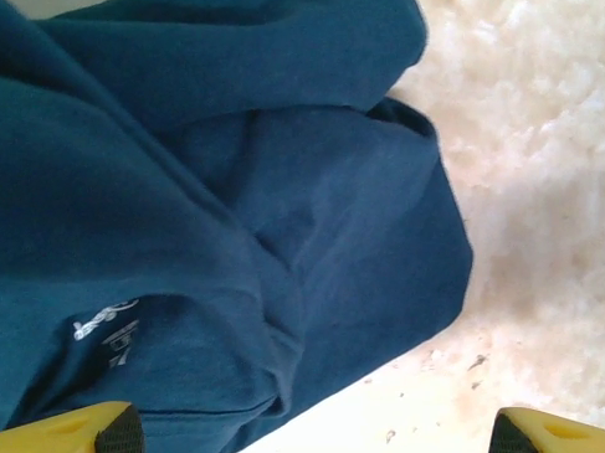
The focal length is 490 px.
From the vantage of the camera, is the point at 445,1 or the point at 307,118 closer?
the point at 307,118

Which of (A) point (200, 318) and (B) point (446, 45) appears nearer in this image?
(A) point (200, 318)

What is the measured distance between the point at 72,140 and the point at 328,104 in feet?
0.352

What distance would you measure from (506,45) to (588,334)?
0.749 ft

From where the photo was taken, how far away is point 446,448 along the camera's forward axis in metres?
0.304

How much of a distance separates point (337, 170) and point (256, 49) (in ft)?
0.187

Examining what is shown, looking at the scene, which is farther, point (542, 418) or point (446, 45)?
point (446, 45)

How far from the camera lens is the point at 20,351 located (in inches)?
5.69

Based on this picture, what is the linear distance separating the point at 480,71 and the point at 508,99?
0.100 ft

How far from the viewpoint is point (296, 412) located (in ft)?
0.810

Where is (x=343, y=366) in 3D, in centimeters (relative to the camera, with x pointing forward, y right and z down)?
(26.2, 2.2, 7.6)

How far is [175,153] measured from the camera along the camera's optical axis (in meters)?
0.180

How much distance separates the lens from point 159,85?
17.1 centimetres

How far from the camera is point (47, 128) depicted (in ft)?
0.423

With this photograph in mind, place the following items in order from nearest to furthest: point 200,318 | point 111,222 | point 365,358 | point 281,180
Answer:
1. point 111,222
2. point 200,318
3. point 281,180
4. point 365,358

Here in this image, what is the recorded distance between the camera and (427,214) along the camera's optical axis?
0.916 feet

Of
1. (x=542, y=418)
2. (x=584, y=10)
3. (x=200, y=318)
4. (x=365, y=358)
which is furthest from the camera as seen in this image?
(x=584, y=10)

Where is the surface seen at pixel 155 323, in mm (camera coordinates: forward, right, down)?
(159, -48, 32)

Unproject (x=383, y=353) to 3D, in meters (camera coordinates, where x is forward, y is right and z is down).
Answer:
(0.273, 0.046, 0.072)

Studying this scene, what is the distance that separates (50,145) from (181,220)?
1.52 inches

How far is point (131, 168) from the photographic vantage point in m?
0.139

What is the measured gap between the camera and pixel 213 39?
178 millimetres
